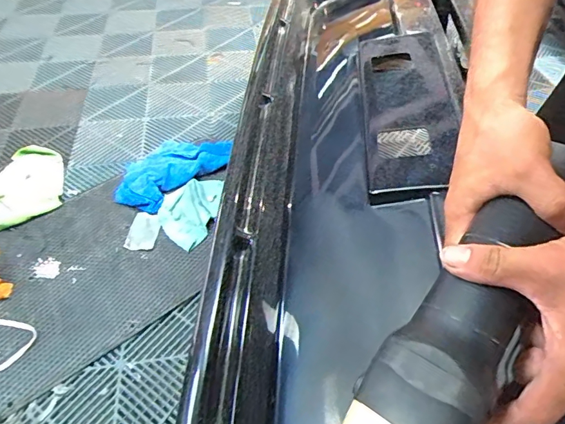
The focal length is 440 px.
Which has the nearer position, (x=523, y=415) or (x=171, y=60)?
(x=523, y=415)

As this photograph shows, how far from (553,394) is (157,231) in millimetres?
919

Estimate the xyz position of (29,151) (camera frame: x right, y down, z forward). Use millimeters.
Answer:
(-726, -175, 1283)

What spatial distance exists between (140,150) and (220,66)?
46.7 cm

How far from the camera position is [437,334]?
253mm

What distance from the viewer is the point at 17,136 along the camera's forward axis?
4.447ft

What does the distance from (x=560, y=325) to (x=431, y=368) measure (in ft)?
0.228

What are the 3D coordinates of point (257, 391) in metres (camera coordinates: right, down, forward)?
(-0.021, 0.153, 0.378)

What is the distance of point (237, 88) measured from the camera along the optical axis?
56.57 inches

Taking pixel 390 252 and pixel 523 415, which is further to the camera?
pixel 390 252

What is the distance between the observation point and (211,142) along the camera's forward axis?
47.55 inches

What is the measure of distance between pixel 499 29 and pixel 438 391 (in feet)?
0.794

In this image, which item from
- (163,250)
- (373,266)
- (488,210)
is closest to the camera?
(488,210)

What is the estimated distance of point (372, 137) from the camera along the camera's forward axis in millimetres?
544

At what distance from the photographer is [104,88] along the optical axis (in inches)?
57.00

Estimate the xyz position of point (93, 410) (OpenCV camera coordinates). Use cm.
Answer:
(-33.4, 35.0, 78.5)

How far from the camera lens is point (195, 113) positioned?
4.421 ft

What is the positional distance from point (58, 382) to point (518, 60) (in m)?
0.874

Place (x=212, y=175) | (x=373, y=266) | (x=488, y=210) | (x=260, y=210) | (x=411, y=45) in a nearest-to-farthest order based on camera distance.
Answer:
(x=488, y=210), (x=260, y=210), (x=373, y=266), (x=411, y=45), (x=212, y=175)

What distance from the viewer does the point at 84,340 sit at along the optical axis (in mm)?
867

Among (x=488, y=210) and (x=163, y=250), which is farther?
(x=163, y=250)

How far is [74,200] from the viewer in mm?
1133

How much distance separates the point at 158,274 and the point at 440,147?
2.237 feet
